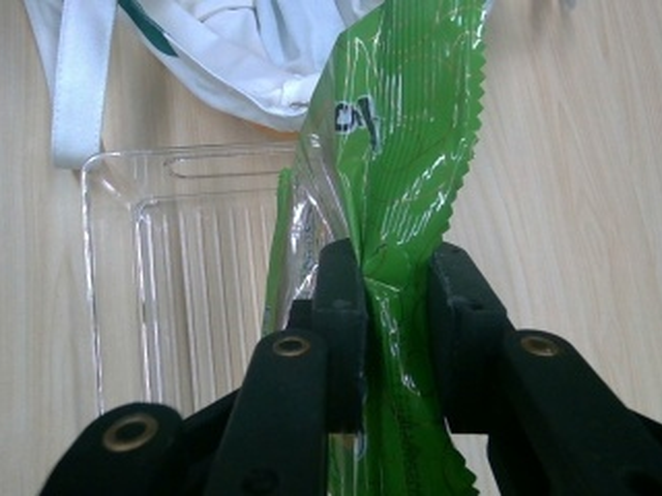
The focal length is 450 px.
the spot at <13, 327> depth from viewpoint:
11 inches
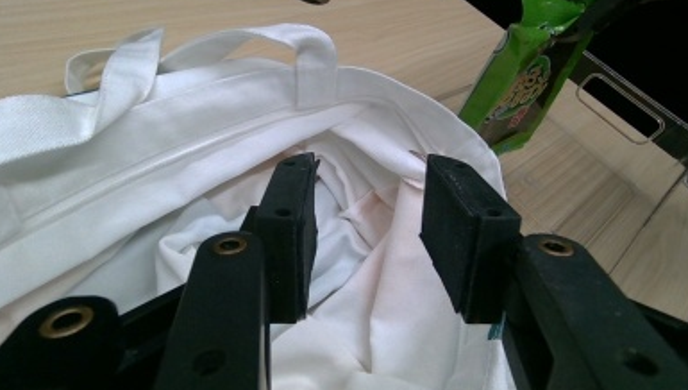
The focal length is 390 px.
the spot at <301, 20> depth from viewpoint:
17 inches
